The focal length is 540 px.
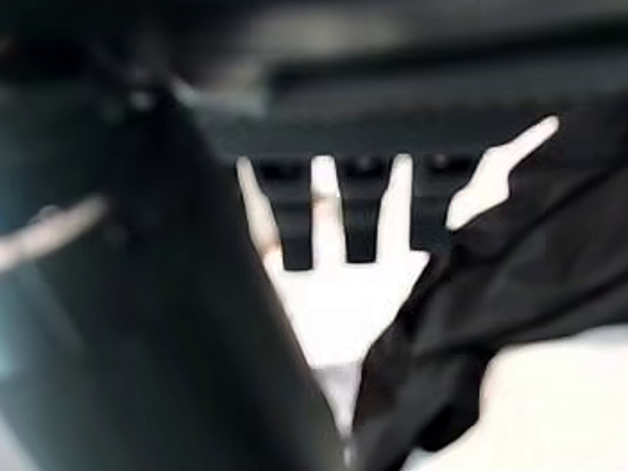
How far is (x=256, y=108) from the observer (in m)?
0.067

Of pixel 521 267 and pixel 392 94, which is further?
pixel 521 267

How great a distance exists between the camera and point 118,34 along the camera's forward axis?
0.055 meters

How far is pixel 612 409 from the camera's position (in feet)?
0.917

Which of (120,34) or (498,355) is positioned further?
(498,355)

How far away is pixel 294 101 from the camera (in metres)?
0.063

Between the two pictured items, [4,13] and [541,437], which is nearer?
[4,13]

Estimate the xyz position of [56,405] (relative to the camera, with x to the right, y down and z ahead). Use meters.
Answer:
(-0.027, 0.018, 0.058)

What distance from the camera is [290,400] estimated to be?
0.065 metres

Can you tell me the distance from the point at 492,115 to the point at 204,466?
0.057 metres

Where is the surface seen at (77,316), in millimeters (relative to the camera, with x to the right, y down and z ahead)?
(-23, 8, 55)

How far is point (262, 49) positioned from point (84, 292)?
0.030 meters

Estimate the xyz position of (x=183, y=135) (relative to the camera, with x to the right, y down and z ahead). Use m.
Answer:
(-0.014, -0.011, 0.060)

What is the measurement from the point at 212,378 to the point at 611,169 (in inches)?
15.01

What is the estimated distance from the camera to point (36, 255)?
2.12 inches

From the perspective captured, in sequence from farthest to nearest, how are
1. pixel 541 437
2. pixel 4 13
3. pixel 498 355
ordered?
pixel 498 355
pixel 541 437
pixel 4 13

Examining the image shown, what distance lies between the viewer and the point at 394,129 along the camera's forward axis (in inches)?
3.07

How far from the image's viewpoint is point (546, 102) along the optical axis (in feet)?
0.210

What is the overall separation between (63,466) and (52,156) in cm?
3.3

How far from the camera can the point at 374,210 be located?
12.5 centimetres

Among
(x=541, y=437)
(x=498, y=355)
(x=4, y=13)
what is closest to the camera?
(x=4, y=13)
